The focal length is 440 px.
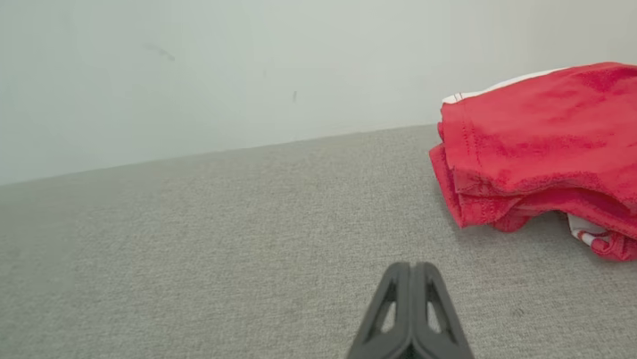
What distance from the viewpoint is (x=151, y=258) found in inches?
12.09

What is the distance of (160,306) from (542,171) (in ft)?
0.72

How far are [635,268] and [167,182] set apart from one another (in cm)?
36.2

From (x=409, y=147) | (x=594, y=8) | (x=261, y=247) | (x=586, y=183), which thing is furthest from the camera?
(x=594, y=8)

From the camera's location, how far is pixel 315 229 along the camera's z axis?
29.1cm

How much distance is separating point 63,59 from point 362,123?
40.5cm

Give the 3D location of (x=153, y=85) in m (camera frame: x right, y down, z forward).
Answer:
(-0.220, -0.127, 0.670)

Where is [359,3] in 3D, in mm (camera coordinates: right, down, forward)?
(53, -227, 584)

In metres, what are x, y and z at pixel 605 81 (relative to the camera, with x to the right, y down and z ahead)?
(0.174, -0.062, 0.244)

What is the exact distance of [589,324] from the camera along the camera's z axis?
0.18 meters

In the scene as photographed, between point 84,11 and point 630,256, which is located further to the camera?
point 84,11

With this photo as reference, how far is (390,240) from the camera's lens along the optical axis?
264mm

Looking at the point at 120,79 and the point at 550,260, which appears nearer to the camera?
the point at 550,260

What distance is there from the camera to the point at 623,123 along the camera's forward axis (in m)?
0.21

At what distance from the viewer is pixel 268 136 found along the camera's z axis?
0.69m

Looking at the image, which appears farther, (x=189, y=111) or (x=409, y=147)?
(x=189, y=111)

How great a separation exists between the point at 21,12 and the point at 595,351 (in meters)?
0.74

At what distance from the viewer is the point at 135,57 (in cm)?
65.6

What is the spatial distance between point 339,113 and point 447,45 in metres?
0.18

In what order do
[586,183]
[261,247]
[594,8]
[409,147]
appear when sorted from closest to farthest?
[586,183]
[261,247]
[409,147]
[594,8]

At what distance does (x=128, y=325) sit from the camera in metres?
0.26

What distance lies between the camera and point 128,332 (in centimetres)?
25.3

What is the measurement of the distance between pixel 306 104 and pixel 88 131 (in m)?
0.32
